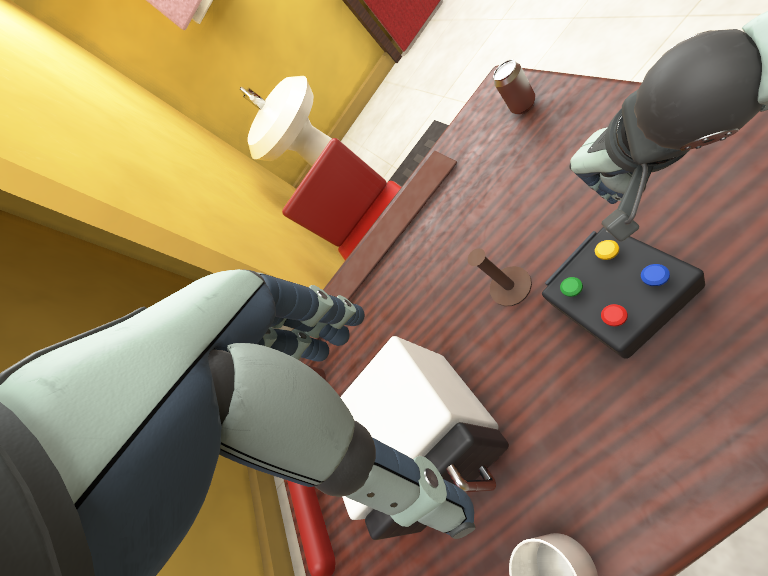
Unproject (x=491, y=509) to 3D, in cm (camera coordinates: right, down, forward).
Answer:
(18.8, 38.8, 60.8)

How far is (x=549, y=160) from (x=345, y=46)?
2986mm

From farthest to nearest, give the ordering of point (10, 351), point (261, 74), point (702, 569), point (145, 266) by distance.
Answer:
point (145, 266) → point (261, 74) → point (10, 351) → point (702, 569)

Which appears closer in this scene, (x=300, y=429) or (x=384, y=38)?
(x=300, y=429)

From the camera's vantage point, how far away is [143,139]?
1.626 metres

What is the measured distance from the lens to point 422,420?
0.557 meters

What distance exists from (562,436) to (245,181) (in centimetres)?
229.9

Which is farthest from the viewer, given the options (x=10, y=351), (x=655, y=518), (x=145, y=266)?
(x=145, y=266)

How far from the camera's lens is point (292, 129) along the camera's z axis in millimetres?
2018

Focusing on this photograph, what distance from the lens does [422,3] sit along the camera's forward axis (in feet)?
9.673

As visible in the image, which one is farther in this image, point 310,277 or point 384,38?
point 384,38

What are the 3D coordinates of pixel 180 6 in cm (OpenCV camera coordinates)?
(-131.4, -181.7, 224.3)

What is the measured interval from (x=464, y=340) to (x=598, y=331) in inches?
10.91

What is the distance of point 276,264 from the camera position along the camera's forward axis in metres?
1.455

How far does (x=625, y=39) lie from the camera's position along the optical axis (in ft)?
5.482

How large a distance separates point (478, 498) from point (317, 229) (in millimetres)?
1344

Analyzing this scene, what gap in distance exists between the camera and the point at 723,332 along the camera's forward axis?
492 mm

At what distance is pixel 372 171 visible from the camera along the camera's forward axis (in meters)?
1.649

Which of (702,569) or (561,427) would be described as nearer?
(561,427)

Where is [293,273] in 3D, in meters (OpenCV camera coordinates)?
(-0.391, -0.063, 1.500)

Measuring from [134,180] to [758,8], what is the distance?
94.95 inches

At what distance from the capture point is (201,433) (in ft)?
0.205

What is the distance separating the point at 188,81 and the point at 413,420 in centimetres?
323.0
